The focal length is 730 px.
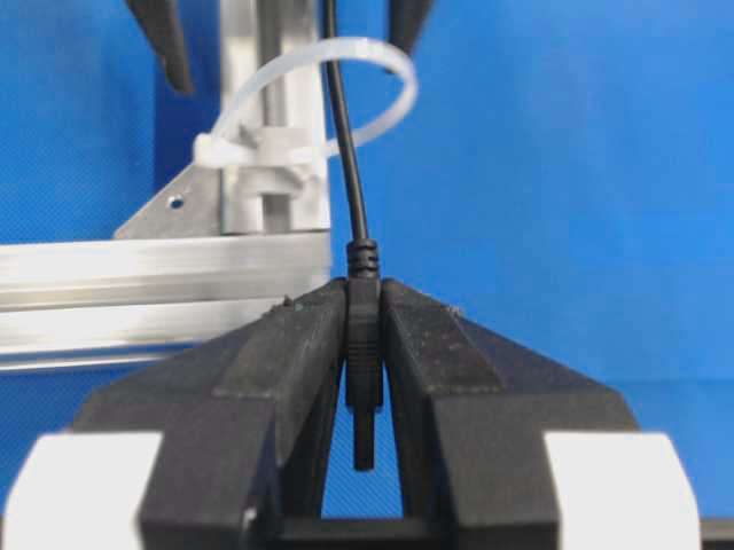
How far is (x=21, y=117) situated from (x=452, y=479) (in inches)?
8.28

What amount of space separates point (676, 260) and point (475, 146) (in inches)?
2.99

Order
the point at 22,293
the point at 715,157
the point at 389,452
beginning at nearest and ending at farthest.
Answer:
the point at 22,293
the point at 389,452
the point at 715,157

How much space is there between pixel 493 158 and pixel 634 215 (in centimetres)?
5.1

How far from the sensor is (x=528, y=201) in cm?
24.0

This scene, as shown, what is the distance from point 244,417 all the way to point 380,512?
0.144 meters

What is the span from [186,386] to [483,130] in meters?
0.188

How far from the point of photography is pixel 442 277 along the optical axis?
9.01 inches

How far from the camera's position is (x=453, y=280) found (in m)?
0.229

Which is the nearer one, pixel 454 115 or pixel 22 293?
pixel 22 293

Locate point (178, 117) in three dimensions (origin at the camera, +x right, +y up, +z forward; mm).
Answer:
(-57, 49, 235)

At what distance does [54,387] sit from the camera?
0.205 m

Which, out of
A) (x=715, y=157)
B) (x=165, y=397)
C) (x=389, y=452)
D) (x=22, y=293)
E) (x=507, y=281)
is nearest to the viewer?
(x=165, y=397)

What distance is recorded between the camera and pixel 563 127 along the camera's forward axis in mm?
251

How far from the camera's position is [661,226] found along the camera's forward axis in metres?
0.243

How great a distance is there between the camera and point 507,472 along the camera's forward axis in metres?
0.065

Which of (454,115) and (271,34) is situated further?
(454,115)

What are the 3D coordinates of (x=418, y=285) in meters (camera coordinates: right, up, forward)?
(0.020, -0.005, 0.227)

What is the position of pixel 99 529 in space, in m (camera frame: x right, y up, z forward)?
(-0.021, -0.022, 0.061)

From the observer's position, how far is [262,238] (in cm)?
19.7

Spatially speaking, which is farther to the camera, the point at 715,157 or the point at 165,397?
the point at 715,157

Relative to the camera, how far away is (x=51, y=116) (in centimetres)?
23.0
